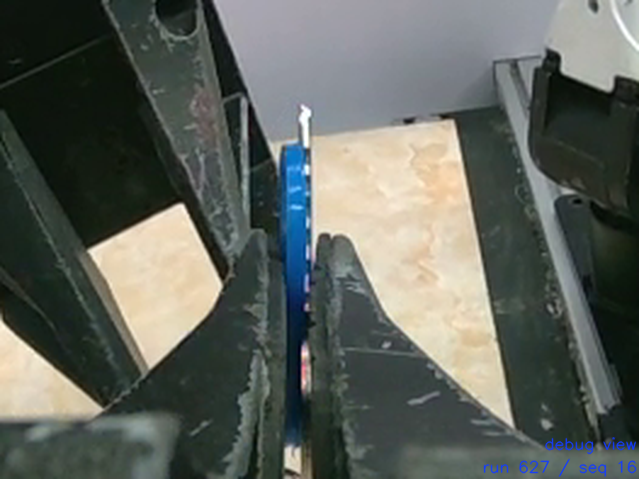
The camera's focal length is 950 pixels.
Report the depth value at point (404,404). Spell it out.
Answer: Nine centimetres.
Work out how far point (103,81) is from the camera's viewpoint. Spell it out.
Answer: Nineteen centimetres.
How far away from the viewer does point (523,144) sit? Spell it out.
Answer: Seventy centimetres.
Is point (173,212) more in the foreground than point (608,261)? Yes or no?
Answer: No.
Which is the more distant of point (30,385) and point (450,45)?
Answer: Point (450,45).
